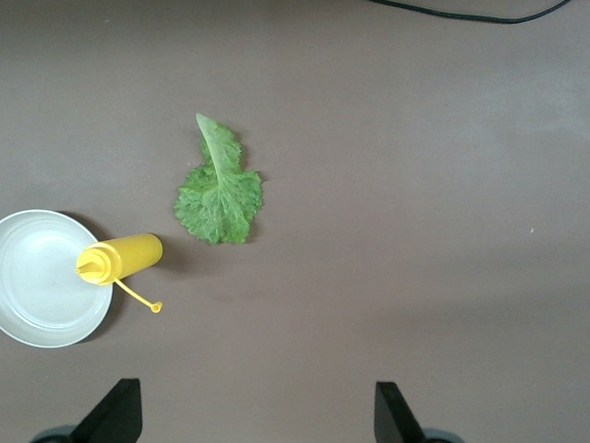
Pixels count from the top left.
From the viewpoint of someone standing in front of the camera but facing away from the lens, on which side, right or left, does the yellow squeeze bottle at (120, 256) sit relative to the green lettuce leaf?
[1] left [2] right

[1]

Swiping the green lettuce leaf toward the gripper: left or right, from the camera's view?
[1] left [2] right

[2]

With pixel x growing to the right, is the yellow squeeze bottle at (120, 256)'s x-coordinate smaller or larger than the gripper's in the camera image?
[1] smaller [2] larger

[1]

